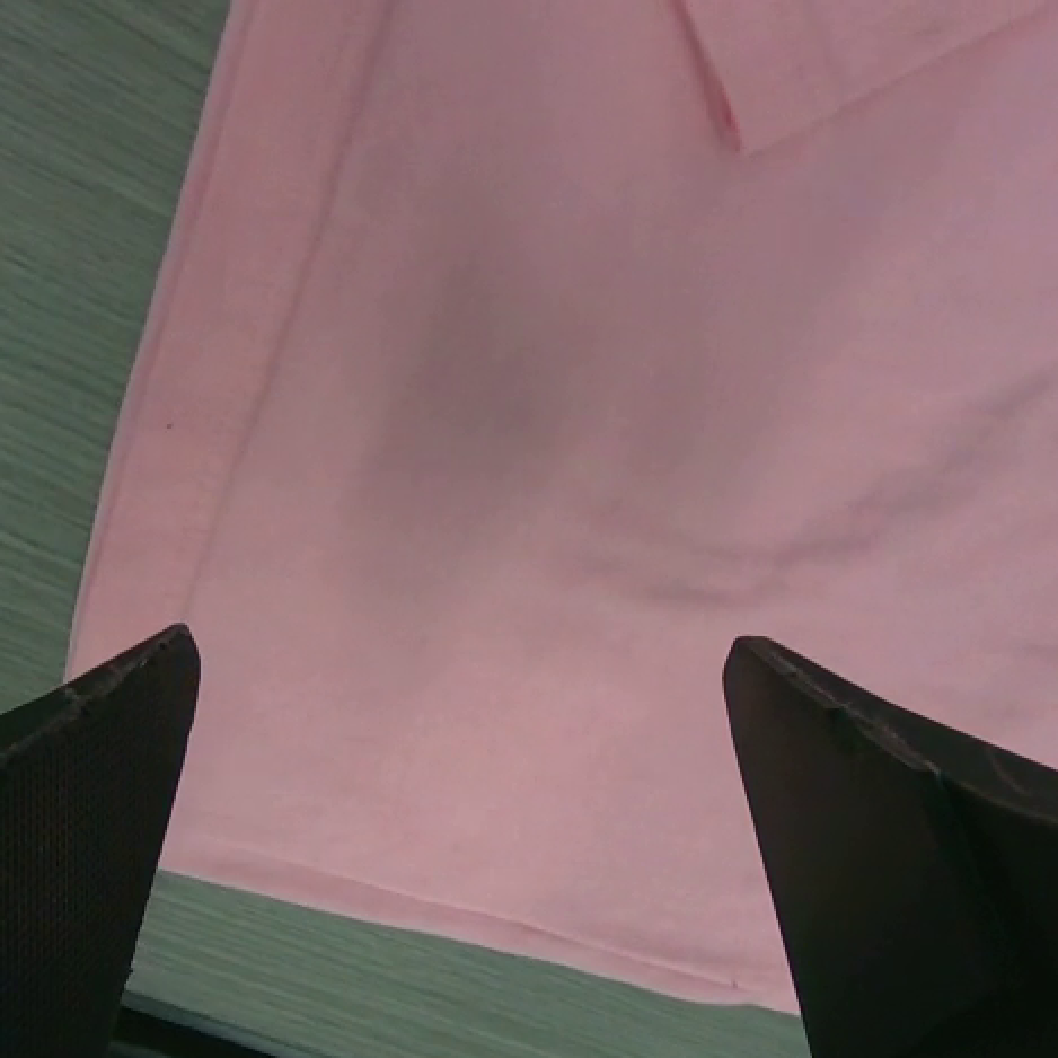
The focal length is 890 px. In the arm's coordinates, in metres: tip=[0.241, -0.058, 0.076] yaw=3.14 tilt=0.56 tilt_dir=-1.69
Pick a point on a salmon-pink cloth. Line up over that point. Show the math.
Salmon-pink cloth: pixel (601, 339)
Going straight down, the gripper lands at: (451, 541)
Offset right in the image ≈ 0.033 m
Offset up in the image ≈ 0.047 m
Image right, in the arm's axes = (cos(yaw), sin(yaw)) = (cos(3.14), sin(3.14)) = (-1.000, 0.002)
Image up, in the arm's axes = (-sin(yaw), cos(yaw)) = (-0.002, -1.000)
Move = offset right × image right + offset up × image up = 0.033 × (-1.000, 0.002) + 0.047 × (-0.002, -1.000) = (-0.033, -0.047) m
Target = tip + move = (0.241, -0.058) + (-0.033, -0.047) = (0.208, -0.105) m
Length of the move = √((-0.033)² + (-0.047)²) = 0.057 m
Lined up to begin with (within 0.02 m)? 0.057 ≥ 0.02, so no
